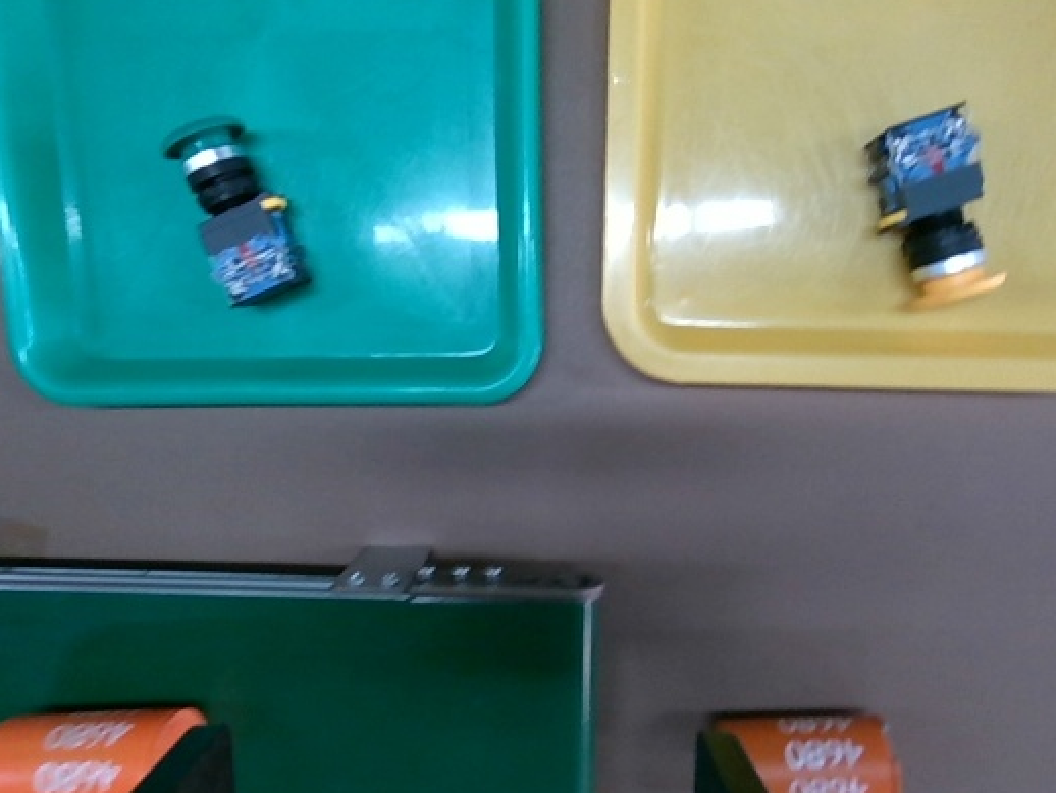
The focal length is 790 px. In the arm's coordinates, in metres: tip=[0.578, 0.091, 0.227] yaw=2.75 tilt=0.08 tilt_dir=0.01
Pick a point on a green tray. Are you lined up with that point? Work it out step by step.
Green tray: at (90, 94)
Where the gripper would land: (531, 514)
Gap right in the picture ≈ -0.208 m
Gap up in the picture ≈ 0.204 m
Picture right, in the arm's axes = (cos(yaw), sin(yaw)) = (cos(2.75), sin(2.75)) = (-0.924, 0.382)
Picture up, in the arm's axes = (-sin(yaw), cos(yaw)) = (-0.382, -0.924)
Move = gap right × picture right + gap up × picture up = -0.208 × (-0.924, 0.382) + 0.204 × (-0.382, -0.924) = (0.114, -0.268) m
Target = tip + move = (0.578, 0.091) + (0.114, -0.268) = (0.692, -0.177) m
Length of the move = √(0.114² + (-0.268)²) = 0.291 m
Lined up (within 0.02 m)? 0.291 ≥ 0.02, so no
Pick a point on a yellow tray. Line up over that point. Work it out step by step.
Yellow tray: at (722, 319)
Where the gripper would land: (531, 514)
Gap right in the picture ≈ 0.091 m
Gap up in the picture ≈ 0.095 m
Picture right, in the arm's axes = (cos(yaw), sin(yaw)) = (cos(2.75), sin(2.75)) = (-0.924, 0.382)
Picture up, in the arm's axes = (-sin(yaw), cos(yaw)) = (-0.382, -0.924)
Move = gap right × picture right + gap up × picture up = 0.091 × (-0.924, 0.382) + 0.095 × (-0.382, -0.924) = (-0.120, -0.053) m
Target = tip + move = (0.578, 0.091) + (-0.120, -0.053) = (0.458, 0.038) m
Length of the move = √((-0.120)² + (-0.053)²) = 0.131 m
Already lined up (within 0.02 m)? 0.131 ≥ 0.02, so no
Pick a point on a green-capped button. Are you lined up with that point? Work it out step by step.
Green-capped button: at (233, 217)
Where the gripper would land: (531, 514)
Gap right in the picture ≈ -0.130 m
Gap up in the picture ≈ 0.142 m
Picture right, in the arm's axes = (cos(yaw), sin(yaw)) = (cos(2.75), sin(2.75)) = (-0.924, 0.382)
Picture up, in the arm's axes = (-sin(yaw), cos(yaw)) = (-0.382, -0.924)
Move = gap right × picture right + gap up × picture up = -0.130 × (-0.924, 0.382) + 0.142 × (-0.382, -0.924) = (0.066, -0.181) m
Target = tip + move = (0.578, 0.091) + (0.066, -0.181) = (0.644, -0.090) m
Length of the move = √(0.066² + (-0.181)²) = 0.193 m
Lined up (within 0.02 m)? 0.193 ≥ 0.02, so no
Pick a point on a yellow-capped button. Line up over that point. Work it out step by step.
Yellow-capped button: at (930, 196)
Where the gripper would land: (531, 514)
Gap right in the picture ≈ 0.171 m
Gap up in the picture ≈ 0.143 m
Picture right, in the arm's axes = (cos(yaw), sin(yaw)) = (cos(2.75), sin(2.75)) = (-0.924, 0.382)
Picture up, in the arm's axes = (-sin(yaw), cos(yaw)) = (-0.382, -0.924)
Move = gap right × picture right + gap up × picture up = 0.171 × (-0.924, 0.382) + 0.143 × (-0.382, -0.924) = (-0.213, -0.067) m
Target = tip + move = (0.578, 0.091) + (-0.213, -0.067) = (0.365, 0.024) m
Length of the move = √((-0.213)² + (-0.067)²) = 0.223 m
Already lined up (within 0.02 m)? 0.223 ≥ 0.02, so no
